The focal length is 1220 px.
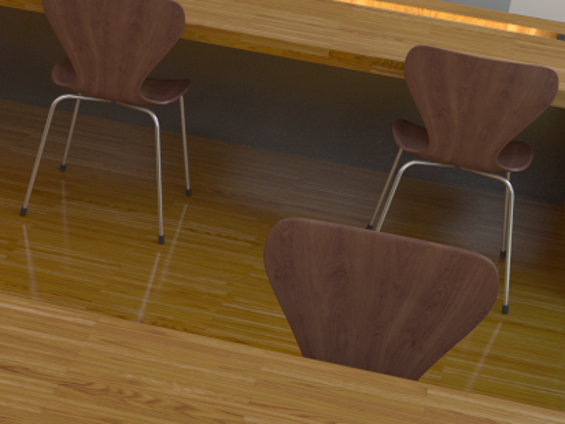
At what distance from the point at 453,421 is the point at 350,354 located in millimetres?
399

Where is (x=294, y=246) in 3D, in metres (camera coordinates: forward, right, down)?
(2.03, 0.02, 0.06)

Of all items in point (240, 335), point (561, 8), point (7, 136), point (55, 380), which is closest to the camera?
point (55, 380)

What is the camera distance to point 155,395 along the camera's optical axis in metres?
1.64

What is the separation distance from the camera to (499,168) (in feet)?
10.6

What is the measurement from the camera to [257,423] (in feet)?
5.32

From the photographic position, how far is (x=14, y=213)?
136 inches

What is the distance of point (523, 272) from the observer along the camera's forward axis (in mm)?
3609

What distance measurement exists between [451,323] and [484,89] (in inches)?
47.8

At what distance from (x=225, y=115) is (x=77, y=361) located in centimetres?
255

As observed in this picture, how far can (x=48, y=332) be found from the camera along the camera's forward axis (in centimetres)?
175

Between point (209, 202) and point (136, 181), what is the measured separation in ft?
0.82

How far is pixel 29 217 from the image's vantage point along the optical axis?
11.3 ft

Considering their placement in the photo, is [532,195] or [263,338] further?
[532,195]

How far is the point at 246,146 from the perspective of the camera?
13.8ft

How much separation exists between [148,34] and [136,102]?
212mm

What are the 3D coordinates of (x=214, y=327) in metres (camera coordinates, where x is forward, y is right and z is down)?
(3.04, -0.17, 0.29)

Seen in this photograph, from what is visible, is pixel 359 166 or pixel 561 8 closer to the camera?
pixel 359 166

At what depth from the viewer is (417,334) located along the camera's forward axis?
205 centimetres

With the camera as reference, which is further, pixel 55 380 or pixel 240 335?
pixel 240 335

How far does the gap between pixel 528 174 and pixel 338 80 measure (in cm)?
71

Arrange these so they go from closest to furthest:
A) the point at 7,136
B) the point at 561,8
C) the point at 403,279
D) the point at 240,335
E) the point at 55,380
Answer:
the point at 55,380 < the point at 403,279 < the point at 240,335 < the point at 7,136 < the point at 561,8

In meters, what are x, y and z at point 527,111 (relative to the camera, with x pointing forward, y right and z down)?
(3.14, 0.62, -0.26)
